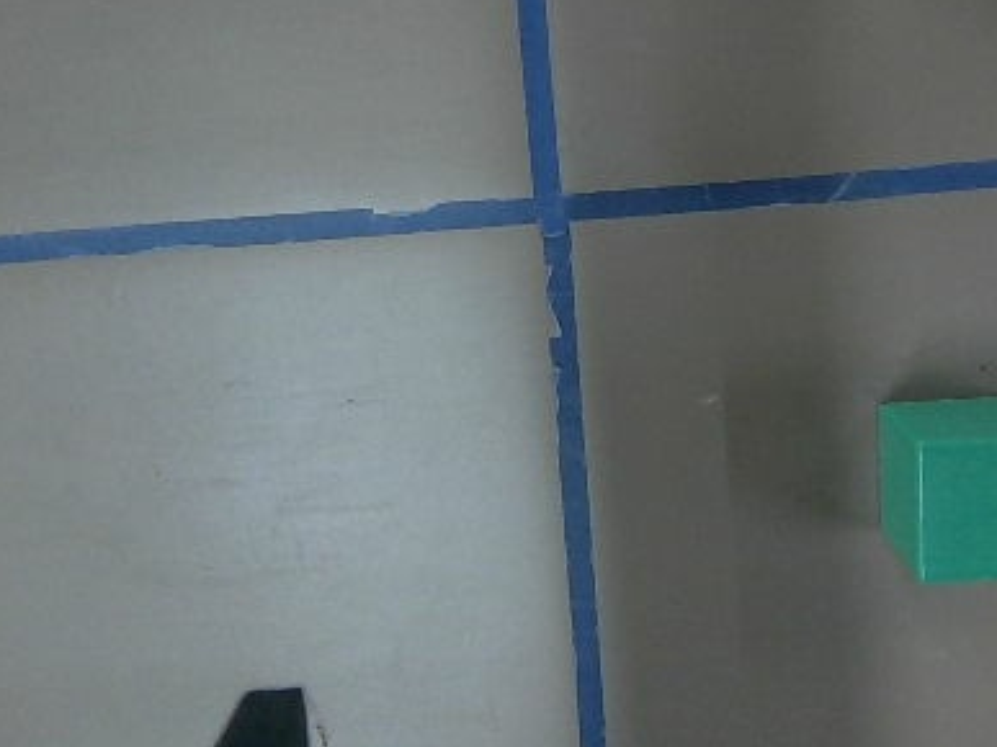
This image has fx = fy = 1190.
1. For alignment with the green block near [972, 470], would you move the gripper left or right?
right
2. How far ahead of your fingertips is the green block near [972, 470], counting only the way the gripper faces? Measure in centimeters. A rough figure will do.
23
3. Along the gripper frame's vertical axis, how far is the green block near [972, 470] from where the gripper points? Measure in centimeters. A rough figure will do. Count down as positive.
3
